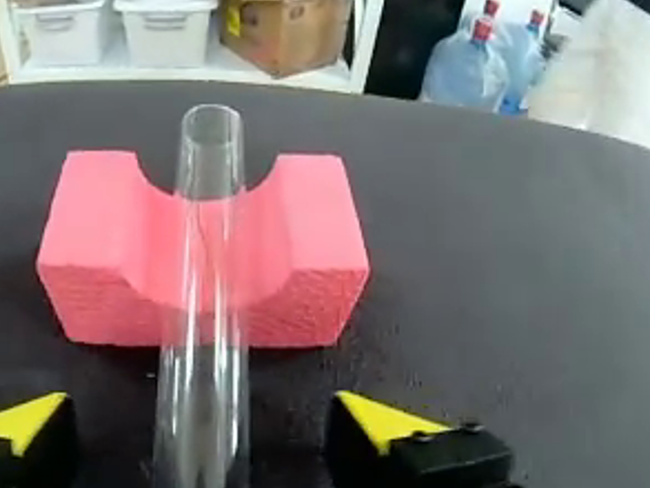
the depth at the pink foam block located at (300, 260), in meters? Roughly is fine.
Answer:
0.11 m.
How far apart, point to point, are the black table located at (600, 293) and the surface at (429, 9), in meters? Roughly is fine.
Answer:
1.53 m.
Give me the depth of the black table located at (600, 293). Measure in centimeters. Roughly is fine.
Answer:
18 cm.
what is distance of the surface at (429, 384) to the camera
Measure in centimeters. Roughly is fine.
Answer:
14 cm.
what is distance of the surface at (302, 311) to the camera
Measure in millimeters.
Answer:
122 mm.
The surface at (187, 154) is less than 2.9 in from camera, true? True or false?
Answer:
False.
